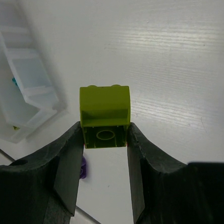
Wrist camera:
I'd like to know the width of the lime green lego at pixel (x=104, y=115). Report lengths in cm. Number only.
3.2
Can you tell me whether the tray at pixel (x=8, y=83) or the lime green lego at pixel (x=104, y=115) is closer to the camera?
lime green lego
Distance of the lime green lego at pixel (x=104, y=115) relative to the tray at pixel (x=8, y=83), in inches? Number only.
17.8
